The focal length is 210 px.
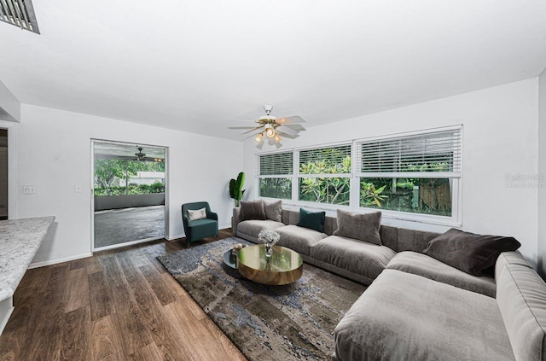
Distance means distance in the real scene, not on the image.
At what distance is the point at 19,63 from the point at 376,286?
3827mm

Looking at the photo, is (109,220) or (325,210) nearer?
(325,210)

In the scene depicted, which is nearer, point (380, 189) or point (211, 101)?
point (211, 101)

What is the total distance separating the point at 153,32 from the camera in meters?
1.50

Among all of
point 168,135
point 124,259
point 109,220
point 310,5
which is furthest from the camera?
point 109,220

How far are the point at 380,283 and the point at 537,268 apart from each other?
1878 millimetres

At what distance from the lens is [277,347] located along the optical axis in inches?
65.5

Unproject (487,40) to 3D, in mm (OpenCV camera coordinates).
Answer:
(1665, -1085, 1594)

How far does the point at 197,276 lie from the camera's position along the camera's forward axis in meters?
2.81

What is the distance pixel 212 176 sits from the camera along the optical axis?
526cm

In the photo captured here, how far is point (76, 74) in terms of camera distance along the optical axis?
2135mm

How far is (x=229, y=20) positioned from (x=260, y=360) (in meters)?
2.46

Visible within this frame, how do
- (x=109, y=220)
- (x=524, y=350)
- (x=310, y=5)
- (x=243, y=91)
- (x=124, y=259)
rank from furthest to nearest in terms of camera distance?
(x=109, y=220) > (x=124, y=259) > (x=243, y=91) > (x=310, y=5) > (x=524, y=350)

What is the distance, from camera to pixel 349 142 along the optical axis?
3787mm

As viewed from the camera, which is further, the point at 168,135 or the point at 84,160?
the point at 168,135

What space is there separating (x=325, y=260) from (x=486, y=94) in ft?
9.42

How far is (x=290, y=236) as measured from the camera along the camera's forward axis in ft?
11.2

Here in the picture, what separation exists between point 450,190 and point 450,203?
0.18 meters

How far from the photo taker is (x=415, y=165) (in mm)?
3105

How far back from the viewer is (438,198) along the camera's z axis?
294cm

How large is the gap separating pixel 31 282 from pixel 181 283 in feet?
6.44

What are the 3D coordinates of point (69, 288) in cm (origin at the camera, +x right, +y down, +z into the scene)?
(-249, 133, 252)

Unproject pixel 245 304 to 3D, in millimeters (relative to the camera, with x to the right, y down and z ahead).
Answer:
(-297, 1327, 2203)
